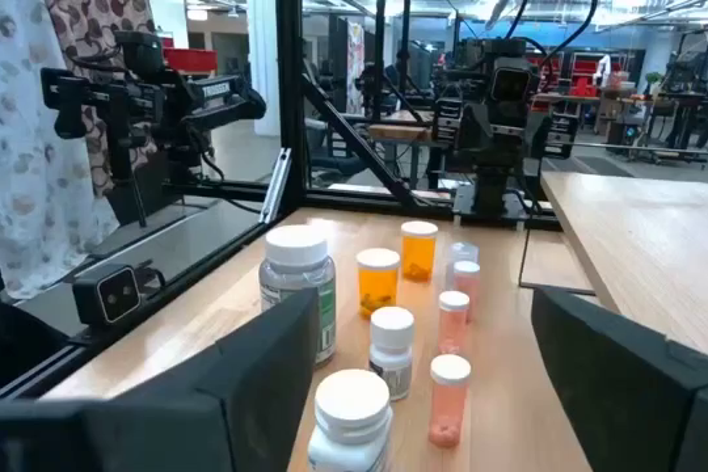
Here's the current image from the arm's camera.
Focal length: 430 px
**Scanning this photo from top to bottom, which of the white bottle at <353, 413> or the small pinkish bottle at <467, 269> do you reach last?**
the white bottle

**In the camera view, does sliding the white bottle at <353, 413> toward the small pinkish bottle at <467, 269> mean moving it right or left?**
right

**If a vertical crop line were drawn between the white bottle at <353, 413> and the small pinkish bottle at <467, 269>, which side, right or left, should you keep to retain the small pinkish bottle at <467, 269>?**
right

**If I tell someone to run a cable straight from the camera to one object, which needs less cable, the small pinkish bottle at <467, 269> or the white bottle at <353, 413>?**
the white bottle

